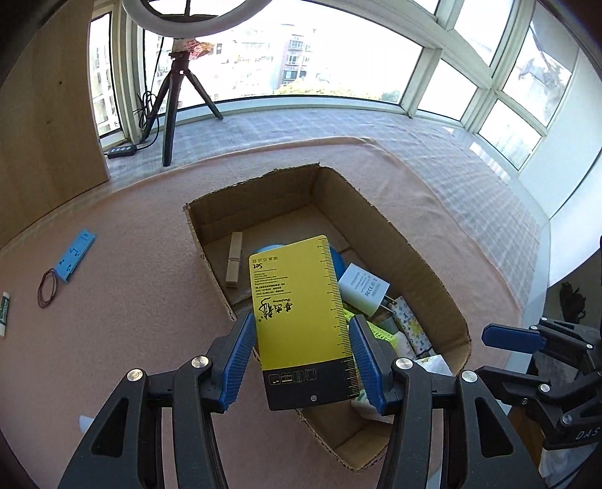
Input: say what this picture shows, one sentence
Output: A black robot gripper with blue fingertips has a yellow and black item over an open cardboard box on a pinkish cloth, with large windows behind.
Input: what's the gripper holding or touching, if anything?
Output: A yellow and black notebook-like item
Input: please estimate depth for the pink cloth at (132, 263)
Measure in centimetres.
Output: 21.2 cm
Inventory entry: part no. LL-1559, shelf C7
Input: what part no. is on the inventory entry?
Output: The part number is LL-1559.
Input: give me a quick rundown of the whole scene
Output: An open cardboard box with assorted items in it, including a white charger-like block, sits on a pinkish cloth, and a gripper with blue fingertips has a yellow and black item over it. A blue power strip lies to the left, and part of another black arm with a blue tip shows at the right. Behind are a black tripod with a white ring on it and large windows with buildings outside.
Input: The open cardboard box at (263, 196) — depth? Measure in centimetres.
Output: 24.5 cm
